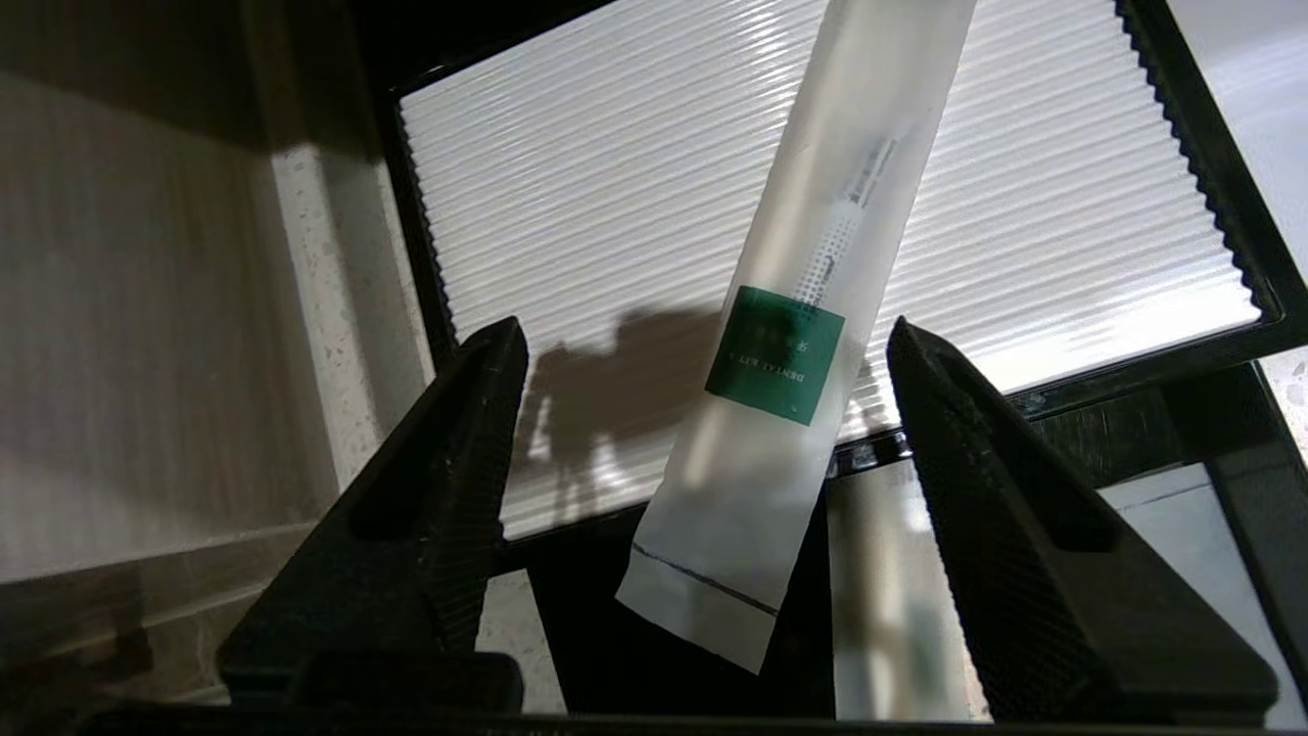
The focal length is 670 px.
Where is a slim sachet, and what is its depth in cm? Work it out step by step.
Location: (806, 306)
Opposite edges: (729, 291), (868, 337)
Apparent size = sqrt((868 - 729)^2 + (337 - 291)^2) = 146 px
Physical size ≈ 3.6 cm
Depth = focal length * physical size / apparent size = 670 * 3.6 / 146 = 16.5 cm
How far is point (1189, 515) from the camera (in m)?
0.192
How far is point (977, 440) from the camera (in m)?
0.104
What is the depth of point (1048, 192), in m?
0.166
